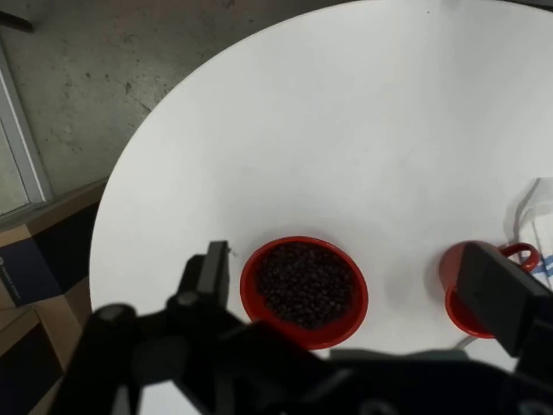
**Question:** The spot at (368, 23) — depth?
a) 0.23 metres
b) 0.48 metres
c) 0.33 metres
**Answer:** b

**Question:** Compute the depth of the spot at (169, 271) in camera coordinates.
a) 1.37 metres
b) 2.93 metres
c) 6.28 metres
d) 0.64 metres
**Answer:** d

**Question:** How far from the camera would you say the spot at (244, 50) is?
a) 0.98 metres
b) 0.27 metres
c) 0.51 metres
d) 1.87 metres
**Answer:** c

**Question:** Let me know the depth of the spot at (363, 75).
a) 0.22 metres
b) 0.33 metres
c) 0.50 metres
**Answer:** c

